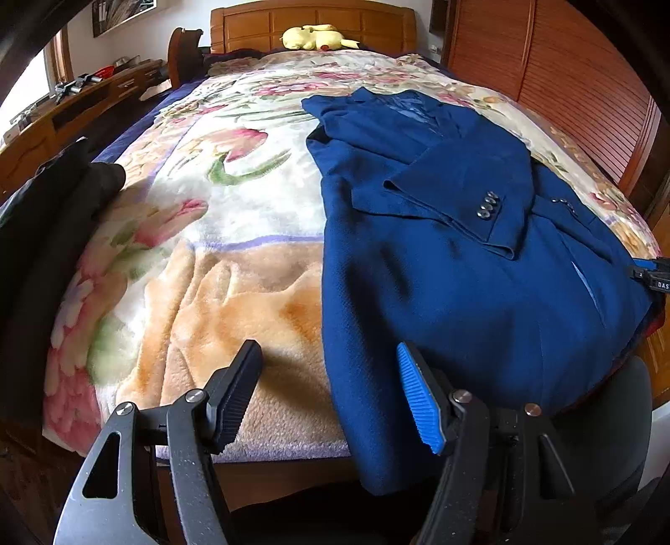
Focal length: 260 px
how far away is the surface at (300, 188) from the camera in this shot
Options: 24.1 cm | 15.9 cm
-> 24.1 cm
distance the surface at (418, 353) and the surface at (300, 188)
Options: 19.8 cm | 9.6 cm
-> 19.8 cm
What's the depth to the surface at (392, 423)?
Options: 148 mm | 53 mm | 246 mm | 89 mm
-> 89 mm
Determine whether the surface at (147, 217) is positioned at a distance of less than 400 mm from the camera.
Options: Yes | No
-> Yes
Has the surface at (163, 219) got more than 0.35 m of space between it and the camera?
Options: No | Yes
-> No
